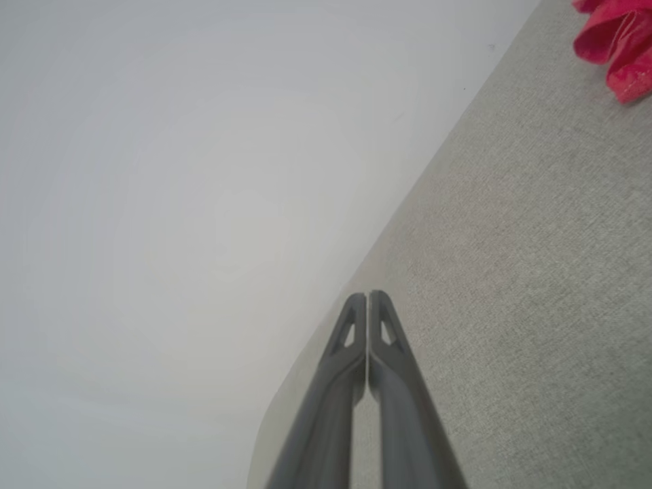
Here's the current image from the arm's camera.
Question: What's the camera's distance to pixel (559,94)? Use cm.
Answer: 21.0cm

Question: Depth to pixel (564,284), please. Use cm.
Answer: 15.8cm

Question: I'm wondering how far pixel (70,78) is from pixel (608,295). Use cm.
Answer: 58.8cm

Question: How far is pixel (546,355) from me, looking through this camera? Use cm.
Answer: 15.5cm

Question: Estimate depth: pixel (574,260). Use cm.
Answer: 15.6cm

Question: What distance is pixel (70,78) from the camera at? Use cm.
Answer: 43.6cm

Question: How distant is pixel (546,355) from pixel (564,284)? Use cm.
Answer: 3.7cm

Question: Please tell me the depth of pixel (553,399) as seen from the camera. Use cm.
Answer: 14.5cm

